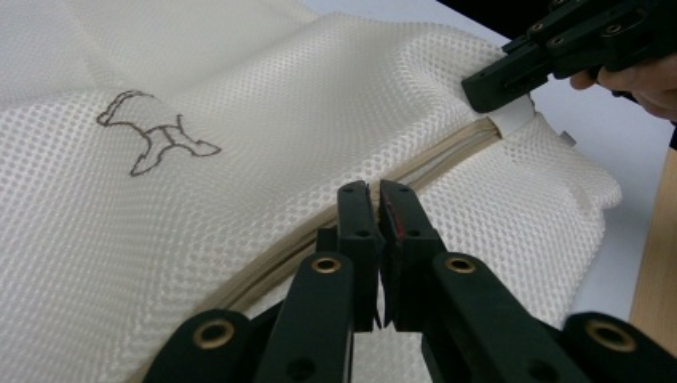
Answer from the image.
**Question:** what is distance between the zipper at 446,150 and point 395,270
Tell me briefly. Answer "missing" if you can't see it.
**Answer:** approx 11.4 cm

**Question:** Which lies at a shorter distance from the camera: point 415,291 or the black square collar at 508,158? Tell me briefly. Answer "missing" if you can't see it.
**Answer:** missing

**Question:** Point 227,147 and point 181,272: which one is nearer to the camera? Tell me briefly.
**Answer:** Pretty sure it's point 181,272.

